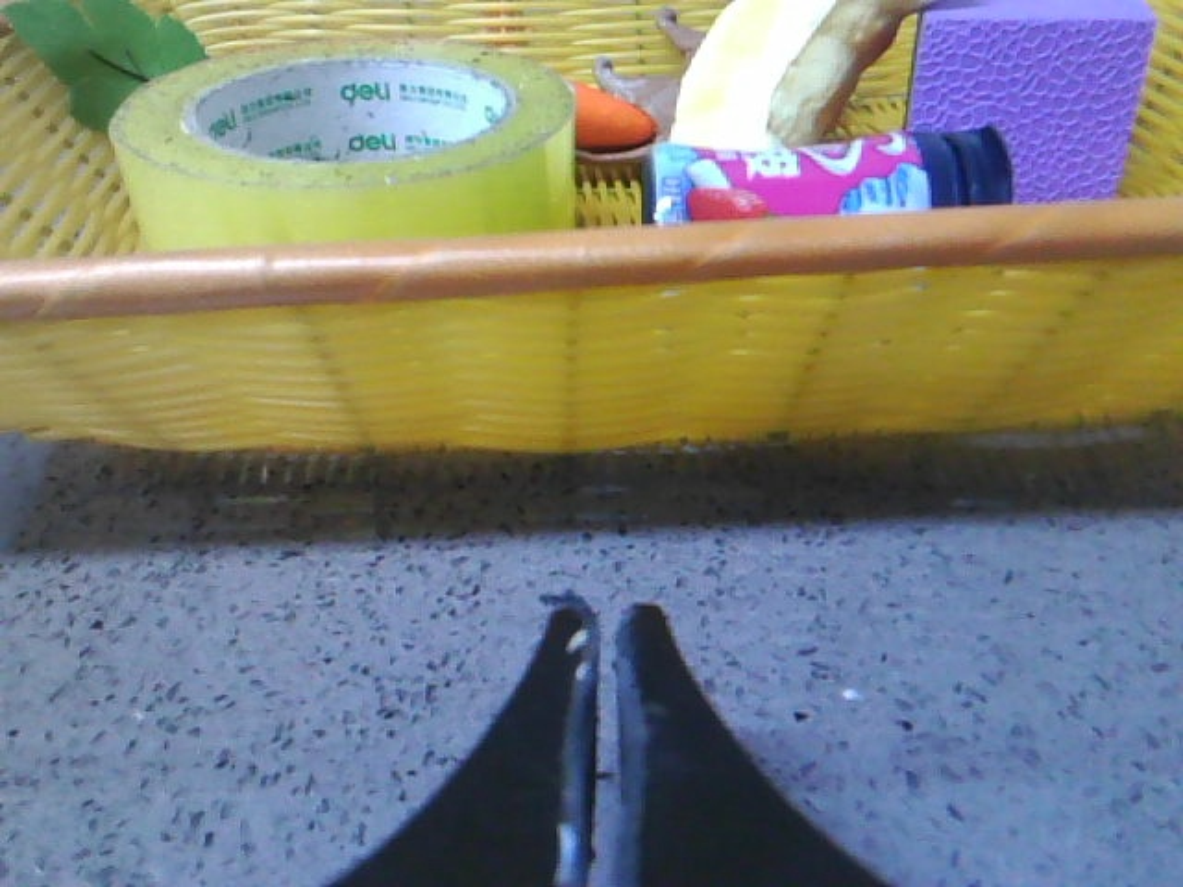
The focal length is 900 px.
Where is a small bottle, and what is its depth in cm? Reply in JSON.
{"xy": [893, 170], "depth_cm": 20.1}
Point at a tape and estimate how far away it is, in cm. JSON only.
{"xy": [359, 139], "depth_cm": 26.9}
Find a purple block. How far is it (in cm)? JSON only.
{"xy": [1048, 72], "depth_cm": 25.3}
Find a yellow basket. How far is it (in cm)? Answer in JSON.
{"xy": [597, 337], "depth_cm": 15.3}
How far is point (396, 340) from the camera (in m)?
0.150
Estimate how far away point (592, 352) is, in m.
0.157
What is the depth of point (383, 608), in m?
0.173
